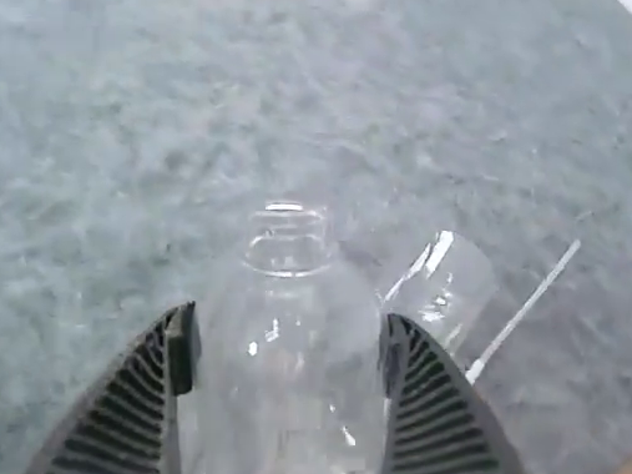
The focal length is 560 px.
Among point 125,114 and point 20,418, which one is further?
point 125,114

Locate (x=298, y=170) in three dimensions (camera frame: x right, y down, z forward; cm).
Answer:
(-0.9, -3.3, 27.5)

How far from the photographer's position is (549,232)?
29.2 cm

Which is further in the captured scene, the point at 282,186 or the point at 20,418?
the point at 282,186

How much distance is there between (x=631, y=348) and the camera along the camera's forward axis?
26.7 cm

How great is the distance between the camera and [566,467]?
23.1 centimetres

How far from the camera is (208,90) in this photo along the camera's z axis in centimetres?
28.7

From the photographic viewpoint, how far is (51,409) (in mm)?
200

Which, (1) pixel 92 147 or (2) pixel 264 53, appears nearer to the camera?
(1) pixel 92 147

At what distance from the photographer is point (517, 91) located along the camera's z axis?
342mm

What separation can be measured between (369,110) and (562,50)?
6.30 inches

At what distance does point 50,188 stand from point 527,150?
0.812 ft

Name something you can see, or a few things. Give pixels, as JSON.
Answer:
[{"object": "uncapped clear plastic bottle", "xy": [284, 242]}]

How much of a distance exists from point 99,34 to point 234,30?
0.071 metres

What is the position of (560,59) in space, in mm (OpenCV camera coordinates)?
(160, -116, 367)

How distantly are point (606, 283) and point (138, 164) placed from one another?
9.25 inches

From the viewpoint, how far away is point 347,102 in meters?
0.304

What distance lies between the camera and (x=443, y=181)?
0.293 m
